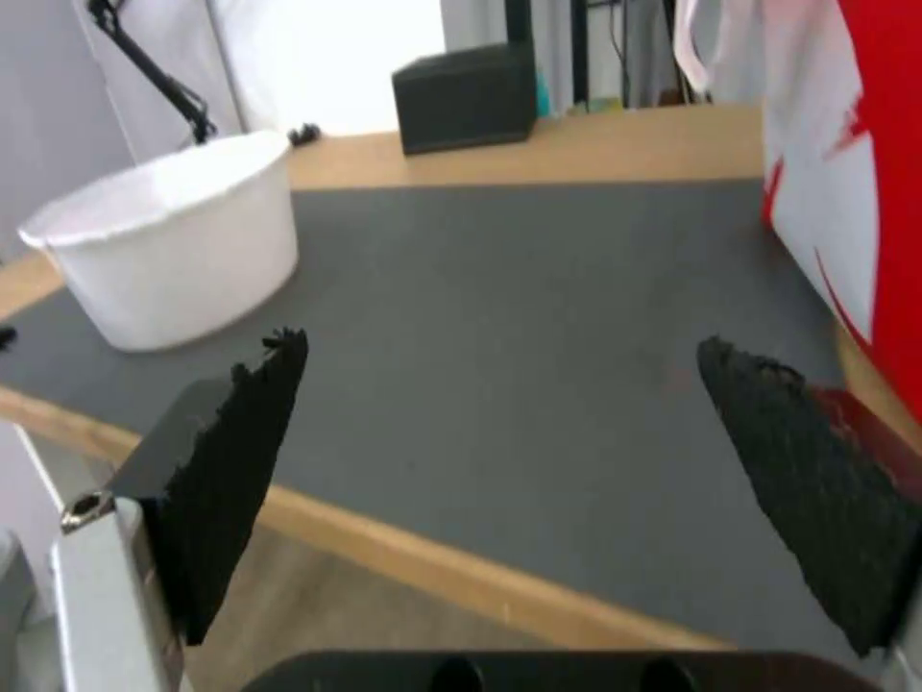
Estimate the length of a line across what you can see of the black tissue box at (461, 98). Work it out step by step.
Actual size ≈ 20.8 cm
Edges: (396, 106), (536, 89)
Size in the image = √((536 − 396)² + (106 − 89)²) = 141 px
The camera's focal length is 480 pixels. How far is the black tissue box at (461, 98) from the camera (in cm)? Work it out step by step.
Distance = focal length × actual size / size in the image = 480 × 20.8 / 141 = 70.8 cm
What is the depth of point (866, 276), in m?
0.211
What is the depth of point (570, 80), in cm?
145.0
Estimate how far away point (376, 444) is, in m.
0.277
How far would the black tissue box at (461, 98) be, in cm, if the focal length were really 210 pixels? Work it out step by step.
Distance = focal length × actual size / size in the image = 210 × 20.8 / 141 = 31.0 cm
